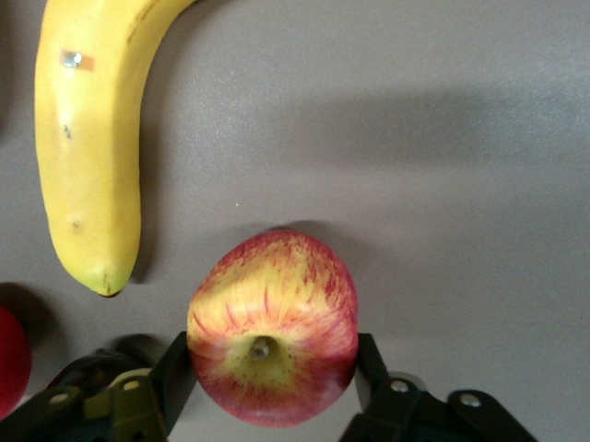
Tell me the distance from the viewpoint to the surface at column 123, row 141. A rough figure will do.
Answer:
Estimated at 15 centimetres.
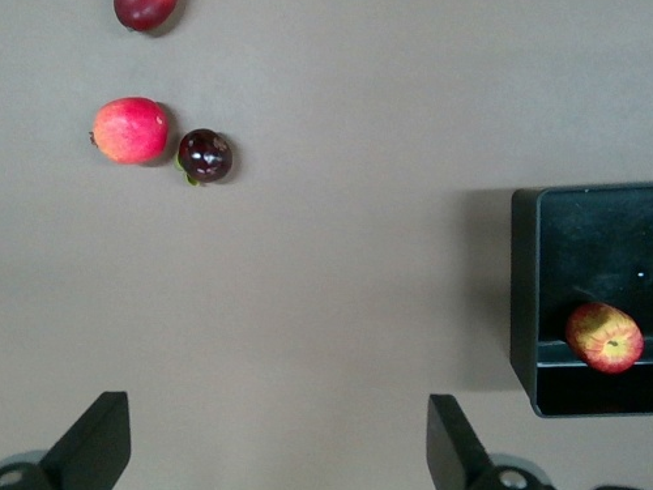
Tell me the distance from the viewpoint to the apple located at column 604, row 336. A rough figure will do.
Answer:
Estimated at 56 centimetres.
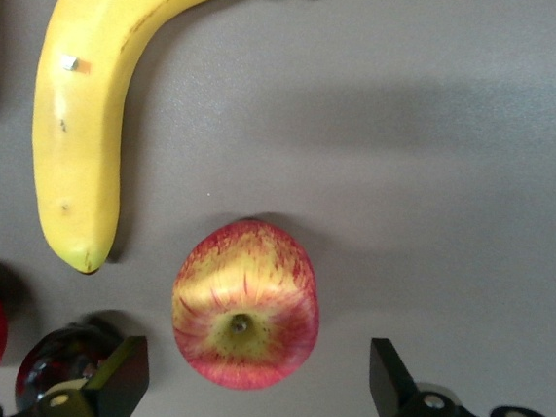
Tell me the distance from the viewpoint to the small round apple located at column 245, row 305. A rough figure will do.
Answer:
Estimated at 15 centimetres.
